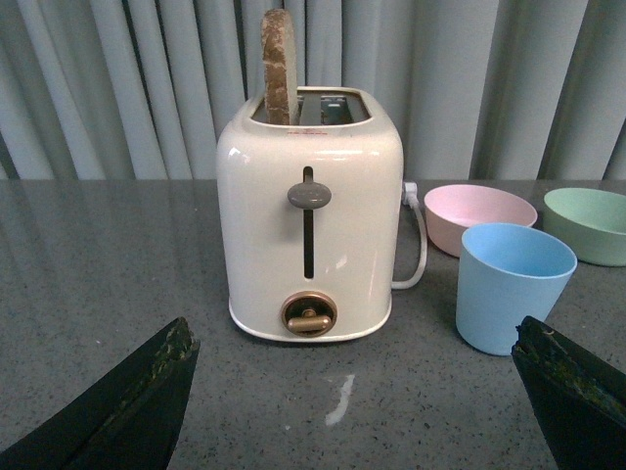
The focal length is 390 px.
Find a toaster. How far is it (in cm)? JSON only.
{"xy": [309, 191], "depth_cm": 21.1}
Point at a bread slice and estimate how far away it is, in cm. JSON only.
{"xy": [277, 24], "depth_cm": 27.7}
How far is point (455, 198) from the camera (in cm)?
48.0
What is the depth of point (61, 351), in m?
0.300
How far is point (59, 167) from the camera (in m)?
0.624
